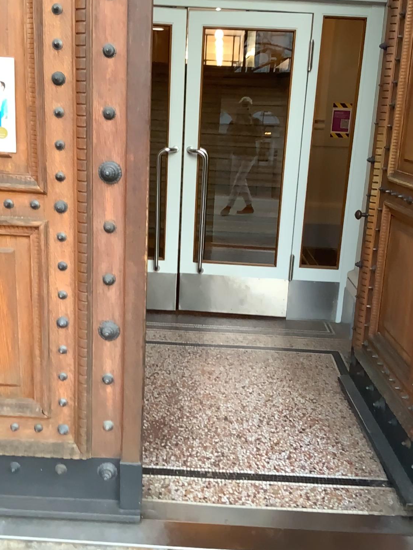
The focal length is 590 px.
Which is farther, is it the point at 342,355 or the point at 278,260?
the point at 278,260

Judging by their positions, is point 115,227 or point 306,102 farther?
point 306,102

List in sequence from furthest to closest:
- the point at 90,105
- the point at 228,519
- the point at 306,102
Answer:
the point at 306,102, the point at 228,519, the point at 90,105

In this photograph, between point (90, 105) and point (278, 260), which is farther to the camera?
point (278, 260)

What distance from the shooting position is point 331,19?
4.03m

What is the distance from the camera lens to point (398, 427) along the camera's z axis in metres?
2.69

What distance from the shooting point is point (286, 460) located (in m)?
2.75

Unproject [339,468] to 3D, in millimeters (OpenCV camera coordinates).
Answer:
(600, 872, 2692)

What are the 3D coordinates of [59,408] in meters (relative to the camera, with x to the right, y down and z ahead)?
(-0.55, 0.49, 2.22)

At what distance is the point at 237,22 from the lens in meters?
3.98

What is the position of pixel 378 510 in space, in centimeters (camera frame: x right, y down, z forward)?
(70, 95, 242)

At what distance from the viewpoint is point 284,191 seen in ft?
14.0

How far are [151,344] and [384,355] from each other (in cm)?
157

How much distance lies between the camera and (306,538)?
2254mm

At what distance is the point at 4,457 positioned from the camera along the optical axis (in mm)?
2300

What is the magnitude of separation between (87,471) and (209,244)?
240cm

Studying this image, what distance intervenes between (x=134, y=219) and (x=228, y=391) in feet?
5.50

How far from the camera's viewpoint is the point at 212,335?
4135 mm

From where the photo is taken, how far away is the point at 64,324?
2135mm

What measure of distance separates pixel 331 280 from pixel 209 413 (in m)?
1.77

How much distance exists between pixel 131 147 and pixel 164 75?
2.47 meters

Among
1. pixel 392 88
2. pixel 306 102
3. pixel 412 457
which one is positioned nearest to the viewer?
pixel 412 457

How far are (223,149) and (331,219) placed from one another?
95 centimetres
